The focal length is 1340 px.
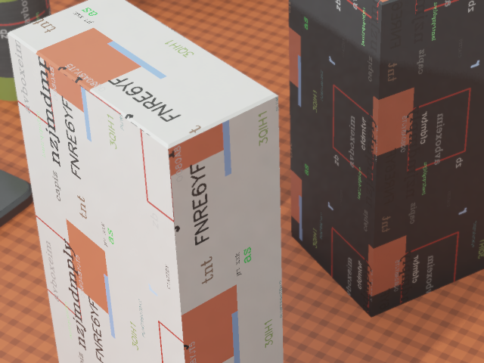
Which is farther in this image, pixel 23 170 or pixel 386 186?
pixel 23 170

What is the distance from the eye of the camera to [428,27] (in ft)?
1.669

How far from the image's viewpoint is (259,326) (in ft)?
1.487

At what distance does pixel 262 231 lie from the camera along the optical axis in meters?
0.431

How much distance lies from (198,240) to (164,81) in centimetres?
5.0

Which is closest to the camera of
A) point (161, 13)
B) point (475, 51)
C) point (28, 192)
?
point (475, 51)

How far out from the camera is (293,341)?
573 millimetres

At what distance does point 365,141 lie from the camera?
53.5cm

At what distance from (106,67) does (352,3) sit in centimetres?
12.6

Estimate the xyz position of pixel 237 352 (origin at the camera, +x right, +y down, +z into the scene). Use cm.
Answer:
(-0.1, 5.8, 45.2)

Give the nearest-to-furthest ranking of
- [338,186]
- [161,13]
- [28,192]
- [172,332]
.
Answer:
1. [172,332]
2. [338,186]
3. [28,192]
4. [161,13]

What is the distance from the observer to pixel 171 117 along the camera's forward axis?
0.396 meters

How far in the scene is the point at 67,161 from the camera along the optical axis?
0.444 m

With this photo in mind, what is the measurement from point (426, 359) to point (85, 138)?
0.206 metres

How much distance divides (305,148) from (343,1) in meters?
0.091

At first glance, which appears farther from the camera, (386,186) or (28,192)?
(28,192)

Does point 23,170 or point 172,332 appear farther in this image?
point 23,170

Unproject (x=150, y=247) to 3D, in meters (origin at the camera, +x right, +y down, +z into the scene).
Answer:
(-0.029, 0.021, 0.421)

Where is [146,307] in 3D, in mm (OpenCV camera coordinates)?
(-32, 41, 442)

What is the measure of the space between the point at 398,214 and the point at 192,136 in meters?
0.187

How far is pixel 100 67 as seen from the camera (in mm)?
420

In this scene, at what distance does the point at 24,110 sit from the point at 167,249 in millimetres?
81

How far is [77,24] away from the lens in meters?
0.442
